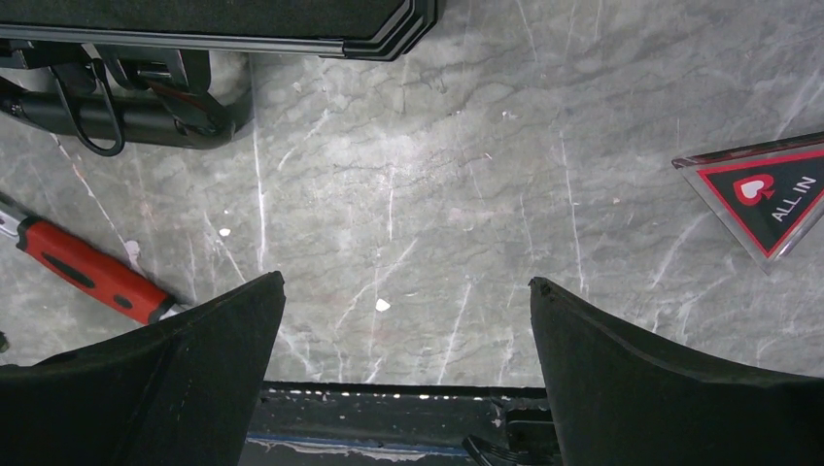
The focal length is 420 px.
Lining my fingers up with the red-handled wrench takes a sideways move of 21.8cm left.
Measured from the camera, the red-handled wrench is 28.0cm away.
